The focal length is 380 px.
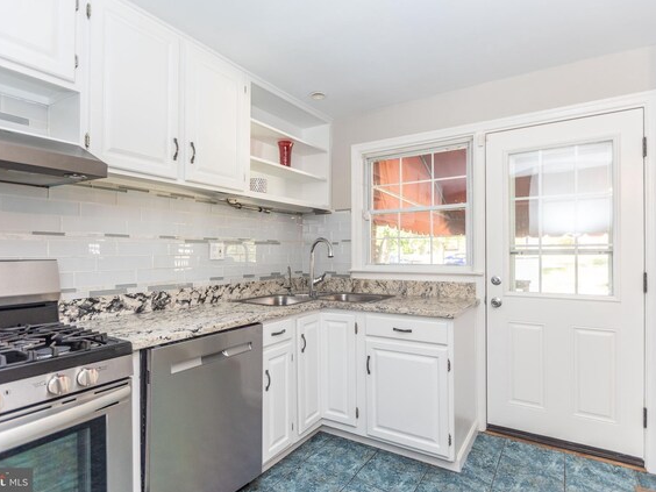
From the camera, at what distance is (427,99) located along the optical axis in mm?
2776

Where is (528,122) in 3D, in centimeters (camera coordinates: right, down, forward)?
(127, -78, 242)

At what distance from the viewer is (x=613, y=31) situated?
197cm

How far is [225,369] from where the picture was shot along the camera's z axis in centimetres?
172

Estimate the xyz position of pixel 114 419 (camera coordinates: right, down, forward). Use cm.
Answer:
(-73, 59, 129)

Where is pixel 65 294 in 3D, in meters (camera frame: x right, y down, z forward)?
(-1.18, 0.22, 1.70)

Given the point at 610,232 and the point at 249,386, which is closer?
the point at 249,386

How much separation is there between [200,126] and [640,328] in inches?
104

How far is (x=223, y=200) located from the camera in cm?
249

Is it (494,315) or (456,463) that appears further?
(494,315)

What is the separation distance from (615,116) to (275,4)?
1.98 meters

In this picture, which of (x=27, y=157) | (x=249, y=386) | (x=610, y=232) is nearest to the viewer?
(x=27, y=157)

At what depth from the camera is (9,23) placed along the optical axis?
4.32 feet

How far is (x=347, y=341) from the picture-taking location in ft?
7.73

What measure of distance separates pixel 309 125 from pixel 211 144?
52.4 inches

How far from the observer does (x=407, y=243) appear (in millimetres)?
2945

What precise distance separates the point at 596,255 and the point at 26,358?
2736 millimetres

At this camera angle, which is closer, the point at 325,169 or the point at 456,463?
the point at 456,463

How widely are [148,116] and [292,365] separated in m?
1.49

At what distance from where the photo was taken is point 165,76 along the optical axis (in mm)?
1834

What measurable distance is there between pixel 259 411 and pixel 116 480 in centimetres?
72

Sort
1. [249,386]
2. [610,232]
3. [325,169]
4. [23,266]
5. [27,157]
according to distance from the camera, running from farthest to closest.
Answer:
[325,169] → [610,232] → [249,386] → [23,266] → [27,157]

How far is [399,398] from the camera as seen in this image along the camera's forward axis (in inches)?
85.9
